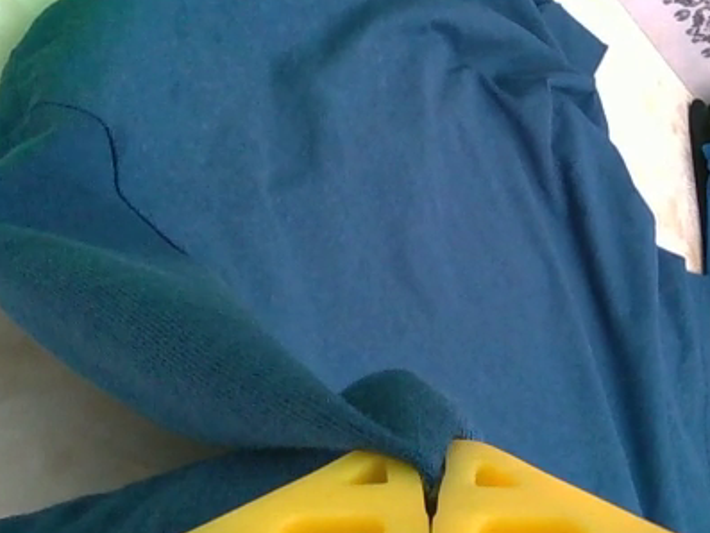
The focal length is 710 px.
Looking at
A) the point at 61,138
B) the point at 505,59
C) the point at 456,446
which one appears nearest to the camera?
the point at 456,446

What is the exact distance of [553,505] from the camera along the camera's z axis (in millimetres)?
74

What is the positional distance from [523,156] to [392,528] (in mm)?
385

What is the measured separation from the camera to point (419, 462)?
0.278ft

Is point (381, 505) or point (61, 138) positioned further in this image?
point (61, 138)

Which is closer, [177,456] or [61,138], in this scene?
[61,138]

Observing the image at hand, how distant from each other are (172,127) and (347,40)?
11.2cm

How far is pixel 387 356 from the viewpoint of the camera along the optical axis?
32.3 cm

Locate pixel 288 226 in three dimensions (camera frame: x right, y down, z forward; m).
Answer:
(-0.027, -0.017, 0.295)

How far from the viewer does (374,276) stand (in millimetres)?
325

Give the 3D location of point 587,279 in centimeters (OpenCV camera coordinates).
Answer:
(15.3, 0.9, 45.1)

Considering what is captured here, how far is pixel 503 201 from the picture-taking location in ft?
1.343

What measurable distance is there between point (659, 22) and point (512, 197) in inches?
14.78

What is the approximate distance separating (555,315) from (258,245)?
0.695 feet

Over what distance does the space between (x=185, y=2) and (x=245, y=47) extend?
0.031m

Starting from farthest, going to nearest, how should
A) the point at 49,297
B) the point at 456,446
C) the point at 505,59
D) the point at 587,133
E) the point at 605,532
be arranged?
1. the point at 587,133
2. the point at 505,59
3. the point at 49,297
4. the point at 456,446
5. the point at 605,532

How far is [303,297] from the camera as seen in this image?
0.294m

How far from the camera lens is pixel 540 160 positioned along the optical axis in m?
0.434

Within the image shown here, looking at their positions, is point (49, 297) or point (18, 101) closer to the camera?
point (49, 297)

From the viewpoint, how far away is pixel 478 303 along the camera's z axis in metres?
0.373

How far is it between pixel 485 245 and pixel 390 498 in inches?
12.63

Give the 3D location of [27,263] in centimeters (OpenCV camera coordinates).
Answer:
(-7.5, -0.1, 17.0)

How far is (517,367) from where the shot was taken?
0.384 meters
